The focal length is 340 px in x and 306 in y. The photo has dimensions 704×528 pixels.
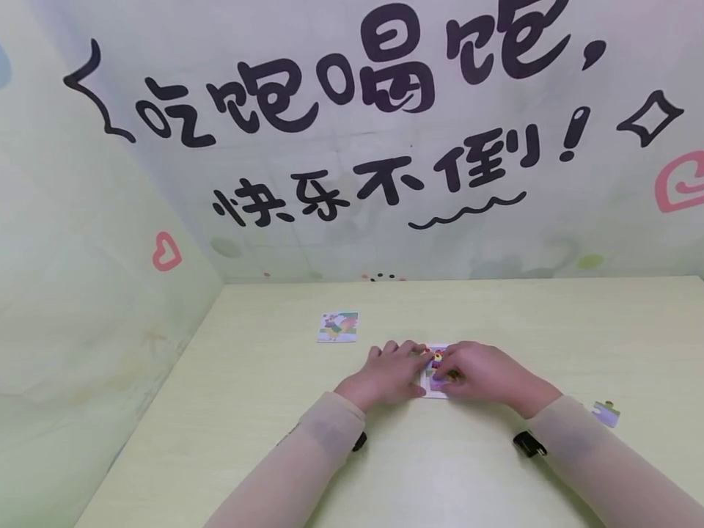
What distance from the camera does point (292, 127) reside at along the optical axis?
1.642 feet

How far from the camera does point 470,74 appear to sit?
0.414 meters

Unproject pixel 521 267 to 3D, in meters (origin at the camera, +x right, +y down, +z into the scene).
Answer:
(0.339, 0.008, 0.671)

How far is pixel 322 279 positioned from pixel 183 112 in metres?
0.430

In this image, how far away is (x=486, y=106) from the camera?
17.53 inches

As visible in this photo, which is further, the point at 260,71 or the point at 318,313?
the point at 318,313

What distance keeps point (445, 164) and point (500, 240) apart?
8.53 inches

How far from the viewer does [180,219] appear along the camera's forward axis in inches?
26.14

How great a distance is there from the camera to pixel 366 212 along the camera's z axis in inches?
23.87

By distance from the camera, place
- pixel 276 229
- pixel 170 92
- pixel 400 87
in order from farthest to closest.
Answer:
pixel 276 229
pixel 170 92
pixel 400 87

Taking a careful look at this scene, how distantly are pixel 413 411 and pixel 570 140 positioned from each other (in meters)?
0.492

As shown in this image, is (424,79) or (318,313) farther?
(318,313)

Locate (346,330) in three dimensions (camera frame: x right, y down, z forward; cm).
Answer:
(-1.0, 14.4, 66.6)

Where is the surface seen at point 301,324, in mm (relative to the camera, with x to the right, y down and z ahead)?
(-103, 138, 703)

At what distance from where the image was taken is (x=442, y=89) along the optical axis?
432mm

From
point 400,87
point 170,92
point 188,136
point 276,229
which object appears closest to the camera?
point 400,87

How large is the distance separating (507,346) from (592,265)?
253 millimetres

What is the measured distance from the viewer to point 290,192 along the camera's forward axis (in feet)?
1.930

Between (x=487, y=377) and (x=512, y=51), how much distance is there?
0.453m

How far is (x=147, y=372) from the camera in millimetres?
603

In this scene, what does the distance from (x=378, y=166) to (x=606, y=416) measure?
51.2 cm

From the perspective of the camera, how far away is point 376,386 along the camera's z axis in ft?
1.454
